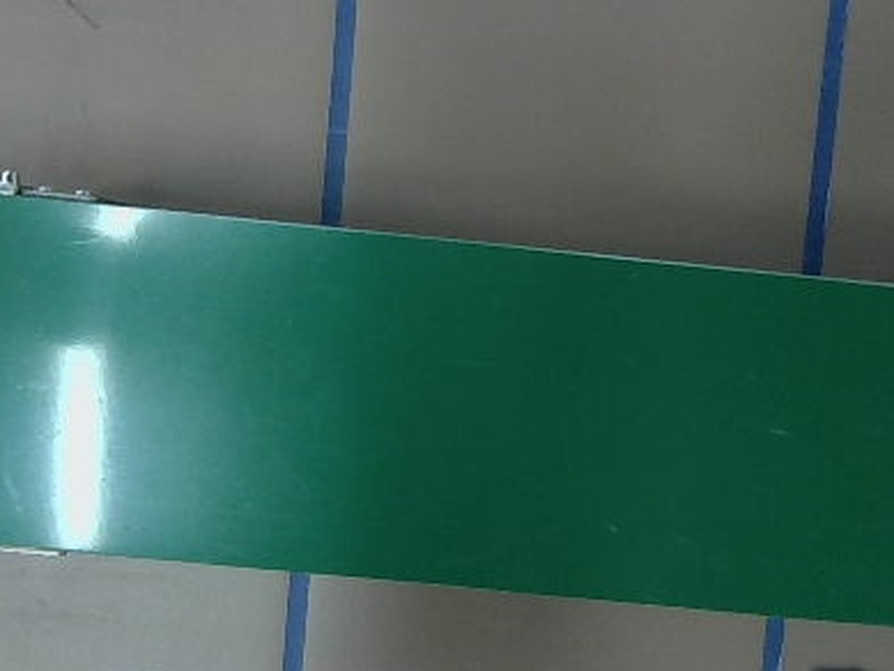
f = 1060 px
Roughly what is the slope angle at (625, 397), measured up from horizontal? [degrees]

0°

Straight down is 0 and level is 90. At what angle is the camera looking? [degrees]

5°

